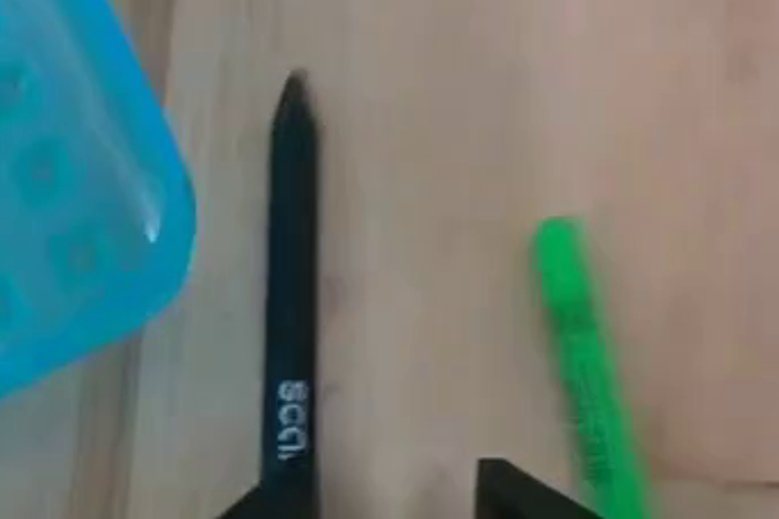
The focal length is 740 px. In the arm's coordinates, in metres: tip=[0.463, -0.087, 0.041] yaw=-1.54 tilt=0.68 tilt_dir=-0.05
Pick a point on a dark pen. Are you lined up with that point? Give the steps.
Dark pen: at (290, 285)
Where the gripper would land if it went straight down: (375, 510)
Offset right in the picture ≈ -0.016 m
Offset up in the picture ≈ 0.041 m
Picture right, in the arm's axes = (cos(yaw), sin(yaw)) = (cos(-1.54), sin(-1.54)) = (0.031, -1.000)
Picture up, in the arm's axes = (-sin(yaw), cos(yaw)) = (1.000, 0.031)
Move = offset right × picture right + offset up × picture up = -0.016 × (0.031, -1.000) + 0.041 × (1.000, 0.031) = (0.041, 0.017) m
Goal = tip + move = (0.463, -0.087) + (0.041, 0.017) = (0.504, -0.070) m
Distance to move = √(0.041² + 0.017²) = 0.044 m
Lined up (within 0.02 m)? 0.044 ≥ 0.02, so no
